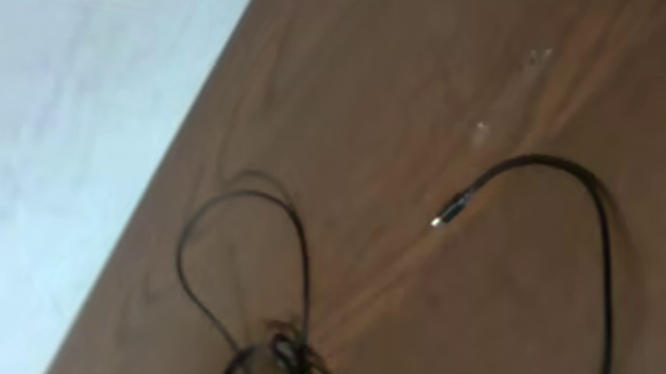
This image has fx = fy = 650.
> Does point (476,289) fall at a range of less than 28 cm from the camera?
No
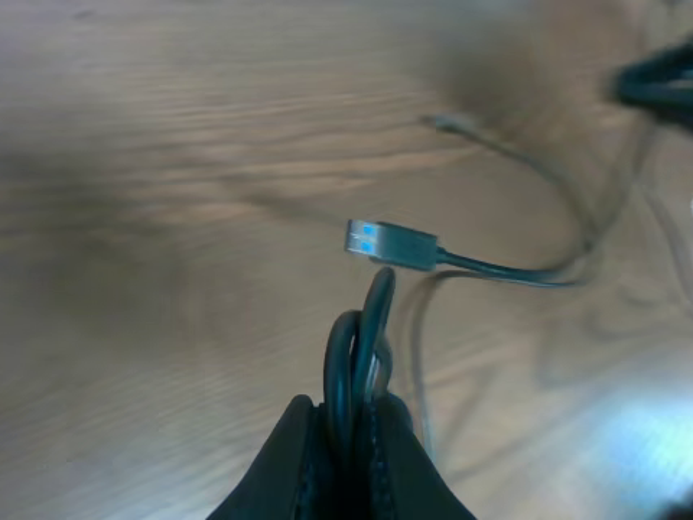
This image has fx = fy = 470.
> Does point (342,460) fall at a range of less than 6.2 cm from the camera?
No
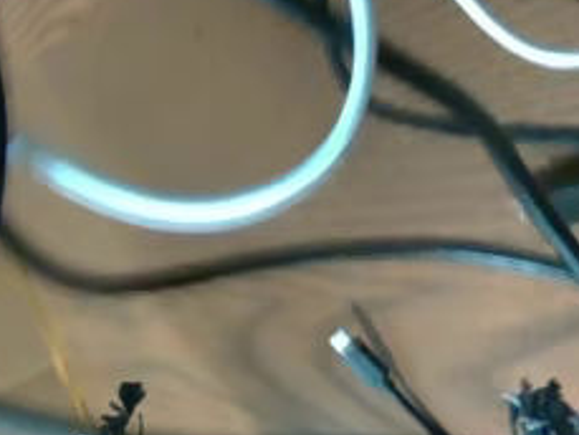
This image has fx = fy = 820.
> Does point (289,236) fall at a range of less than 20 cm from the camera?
No
